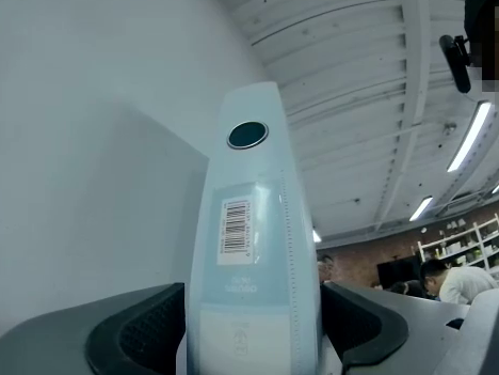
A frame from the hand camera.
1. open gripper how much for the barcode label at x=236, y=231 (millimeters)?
15 millimeters.
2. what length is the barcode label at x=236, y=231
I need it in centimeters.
3.3 centimeters.
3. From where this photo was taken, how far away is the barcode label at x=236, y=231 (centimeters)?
7.6 centimeters.
